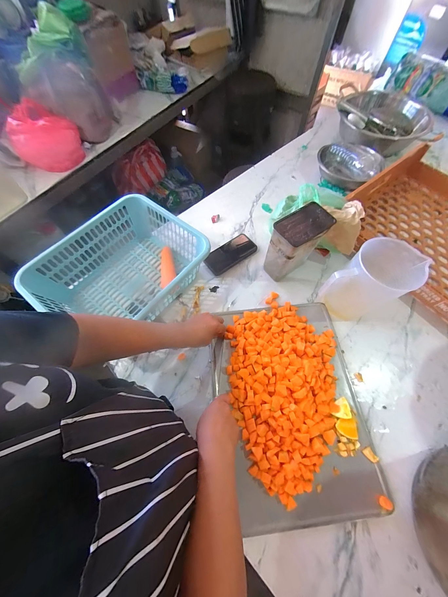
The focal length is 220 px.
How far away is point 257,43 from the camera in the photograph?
4.437ft

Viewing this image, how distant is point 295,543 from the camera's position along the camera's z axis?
40.4 cm

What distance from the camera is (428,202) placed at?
0.767m

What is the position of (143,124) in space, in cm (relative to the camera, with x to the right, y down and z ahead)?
(-38.5, -83.5, 104.4)

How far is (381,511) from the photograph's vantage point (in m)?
0.415

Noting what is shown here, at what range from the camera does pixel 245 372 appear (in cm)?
50.8

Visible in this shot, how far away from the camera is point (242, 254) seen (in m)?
0.686

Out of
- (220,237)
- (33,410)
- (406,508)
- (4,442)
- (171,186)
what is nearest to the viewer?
(4,442)

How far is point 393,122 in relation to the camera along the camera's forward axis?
91.4 cm

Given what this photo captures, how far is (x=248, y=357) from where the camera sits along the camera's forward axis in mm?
518

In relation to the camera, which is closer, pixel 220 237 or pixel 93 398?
pixel 93 398

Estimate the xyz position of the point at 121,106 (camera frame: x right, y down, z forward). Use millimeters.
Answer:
(-474, -891, 1009)

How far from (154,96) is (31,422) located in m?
1.603

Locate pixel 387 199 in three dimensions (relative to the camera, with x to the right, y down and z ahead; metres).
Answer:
(0.583, -0.354, 0.774)

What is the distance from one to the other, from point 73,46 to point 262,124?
45.52 inches

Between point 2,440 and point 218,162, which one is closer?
point 2,440

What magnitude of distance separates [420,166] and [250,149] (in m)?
1.213

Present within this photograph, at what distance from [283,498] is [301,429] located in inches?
5.09

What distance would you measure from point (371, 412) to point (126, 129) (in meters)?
1.409

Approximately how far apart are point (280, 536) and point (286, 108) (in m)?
2.111

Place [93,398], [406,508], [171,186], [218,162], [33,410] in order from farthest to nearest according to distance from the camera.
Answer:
1. [218,162]
2. [171,186]
3. [406,508]
4. [93,398]
5. [33,410]

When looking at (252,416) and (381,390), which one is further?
(381,390)

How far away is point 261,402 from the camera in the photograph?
1.565 feet
